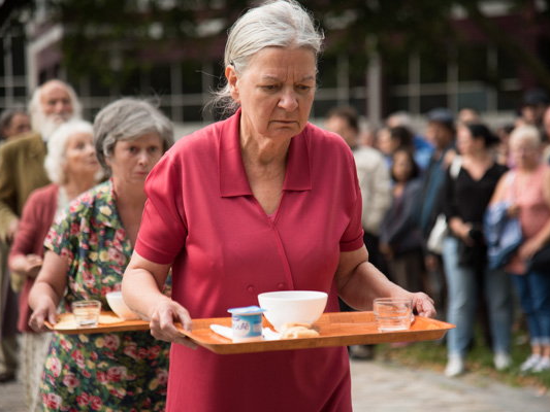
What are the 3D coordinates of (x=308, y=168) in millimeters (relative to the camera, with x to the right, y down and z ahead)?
(104, -118, 4784)

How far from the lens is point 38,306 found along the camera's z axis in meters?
6.10

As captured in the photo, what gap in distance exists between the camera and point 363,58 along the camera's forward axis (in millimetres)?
23938

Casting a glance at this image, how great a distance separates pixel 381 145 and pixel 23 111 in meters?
4.77

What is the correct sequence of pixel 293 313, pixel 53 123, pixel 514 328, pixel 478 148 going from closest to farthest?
pixel 293 313 < pixel 53 123 < pixel 478 148 < pixel 514 328

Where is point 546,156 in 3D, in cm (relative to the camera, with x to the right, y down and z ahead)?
(272, -50, 1521)

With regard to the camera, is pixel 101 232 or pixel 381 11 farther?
pixel 381 11

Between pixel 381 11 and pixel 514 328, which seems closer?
pixel 514 328

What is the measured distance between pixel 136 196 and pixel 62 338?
2.26ft

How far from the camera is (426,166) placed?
16321mm

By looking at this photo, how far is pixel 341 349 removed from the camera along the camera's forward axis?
4902 mm

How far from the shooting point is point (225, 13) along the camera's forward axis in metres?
22.2

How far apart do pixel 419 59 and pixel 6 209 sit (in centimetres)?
1381

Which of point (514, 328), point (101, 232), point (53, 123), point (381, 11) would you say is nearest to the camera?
point (101, 232)

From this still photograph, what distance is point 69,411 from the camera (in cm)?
637

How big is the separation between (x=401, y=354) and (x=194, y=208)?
425 inches

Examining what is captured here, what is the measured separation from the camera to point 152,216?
4.63 m

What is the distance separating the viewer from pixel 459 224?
1378 cm

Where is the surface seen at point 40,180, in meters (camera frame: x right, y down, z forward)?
(-1.77, -0.19, 11.55)

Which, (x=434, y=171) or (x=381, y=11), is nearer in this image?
(x=434, y=171)

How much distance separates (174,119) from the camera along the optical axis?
53428 millimetres

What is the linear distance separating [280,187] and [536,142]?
28.7 feet

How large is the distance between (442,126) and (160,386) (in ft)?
32.7
